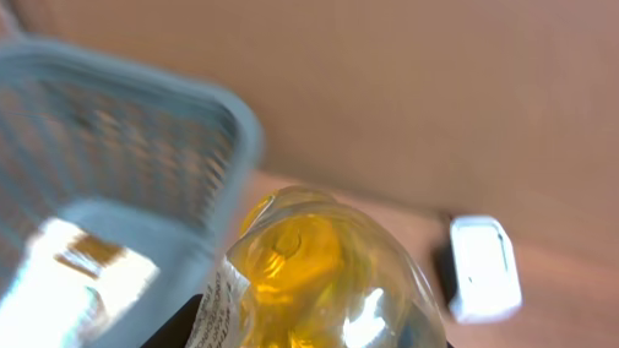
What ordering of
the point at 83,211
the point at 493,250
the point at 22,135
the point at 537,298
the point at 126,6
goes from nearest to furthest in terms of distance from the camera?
the point at 22,135
the point at 126,6
the point at 83,211
the point at 493,250
the point at 537,298

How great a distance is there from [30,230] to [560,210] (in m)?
0.760

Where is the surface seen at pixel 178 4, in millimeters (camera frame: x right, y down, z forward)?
(-166, -215, 496)

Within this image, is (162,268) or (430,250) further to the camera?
(430,250)

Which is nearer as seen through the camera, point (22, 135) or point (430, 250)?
point (22, 135)

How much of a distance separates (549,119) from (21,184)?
0.649 metres

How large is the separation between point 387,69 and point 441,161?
180 mm

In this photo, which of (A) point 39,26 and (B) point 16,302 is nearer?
(B) point 16,302

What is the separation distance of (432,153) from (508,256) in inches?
7.36

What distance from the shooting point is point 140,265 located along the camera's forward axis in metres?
0.515

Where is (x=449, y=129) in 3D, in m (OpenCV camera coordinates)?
(0.191, -0.061, 0.554)

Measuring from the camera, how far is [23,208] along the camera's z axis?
1.531ft

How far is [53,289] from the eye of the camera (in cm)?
44.3

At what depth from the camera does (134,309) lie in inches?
19.35

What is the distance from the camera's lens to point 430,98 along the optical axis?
0.524 metres

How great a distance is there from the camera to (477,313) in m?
0.576

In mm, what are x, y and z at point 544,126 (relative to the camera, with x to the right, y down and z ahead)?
(302, -61, 521)

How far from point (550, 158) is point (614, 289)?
31.8 cm

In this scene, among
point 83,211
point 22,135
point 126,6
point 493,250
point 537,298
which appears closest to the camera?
point 22,135

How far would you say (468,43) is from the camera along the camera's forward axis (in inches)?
18.00

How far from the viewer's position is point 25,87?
15.51 inches

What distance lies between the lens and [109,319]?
472 mm

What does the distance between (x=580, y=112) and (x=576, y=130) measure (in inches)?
1.20
